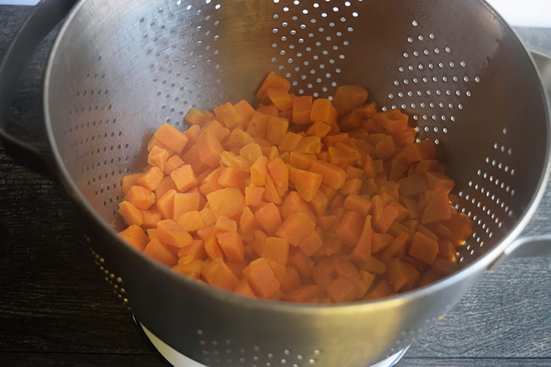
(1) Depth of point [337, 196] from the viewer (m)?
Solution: Approximately 0.452 meters.
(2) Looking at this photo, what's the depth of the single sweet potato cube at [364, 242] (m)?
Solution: Approximately 0.424 meters.
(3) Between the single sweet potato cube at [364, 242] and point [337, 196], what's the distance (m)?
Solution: Approximately 0.038 meters.
